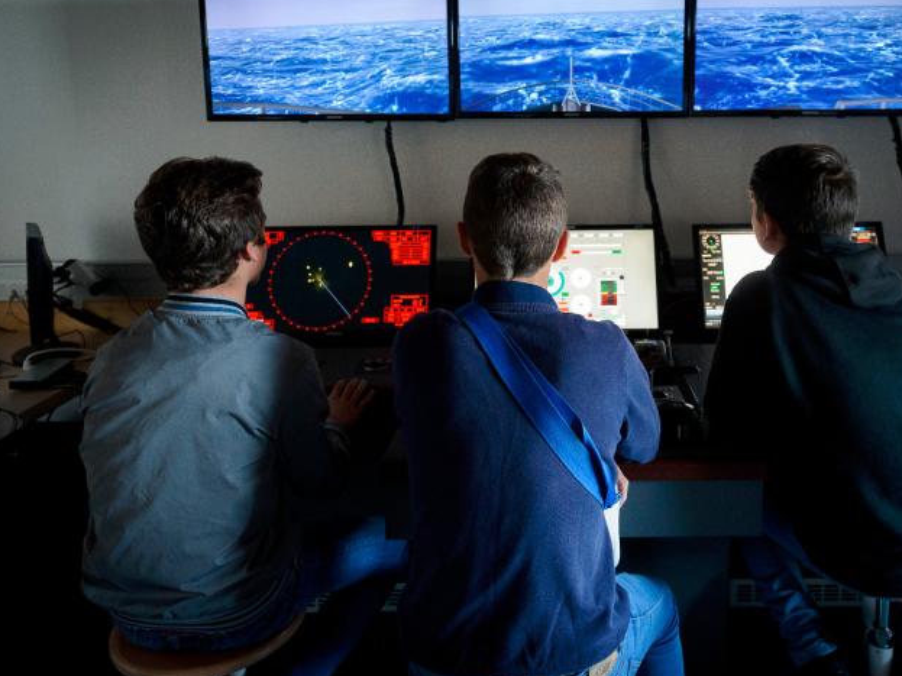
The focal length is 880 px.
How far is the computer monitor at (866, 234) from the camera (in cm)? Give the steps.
Edges: (851, 236), (884, 236)
Actual size ≈ 9.5 cm
Size in pixels = 884 − 851 = 33 px
Depth = focal length × actual size / size in pixels = 880 × 9.5 / 33 = 253.3 cm
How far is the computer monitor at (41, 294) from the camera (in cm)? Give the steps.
Edges: (33, 222), (20, 365)
Actual size ≈ 36.8 cm
Size in pixels = √((33 − 20)² + (365 − 222)²) = 144 px
Depth = focal length × actual size / size in pixels = 880 × 36.8 / 144 = 224.9 cm
